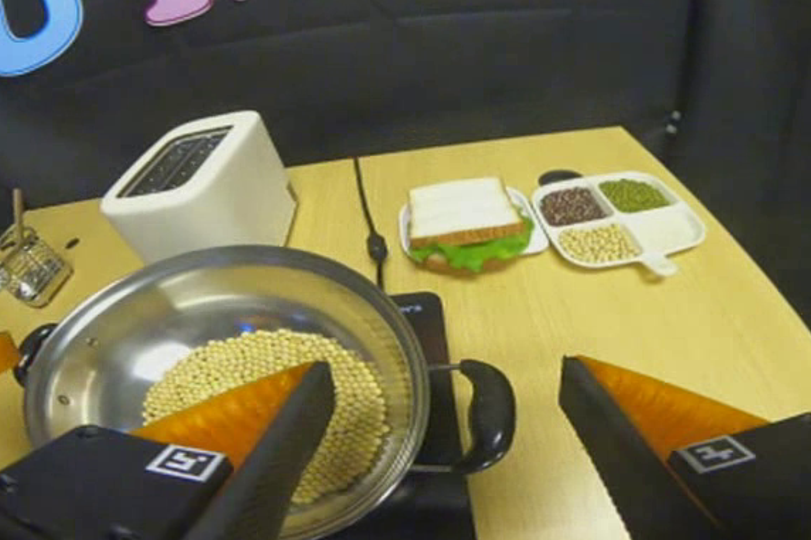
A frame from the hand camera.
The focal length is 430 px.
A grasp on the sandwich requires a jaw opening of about 10.9 centimetres.
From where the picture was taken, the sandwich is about 36.7 centimetres away.
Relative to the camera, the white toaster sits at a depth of 29.9 centimetres.
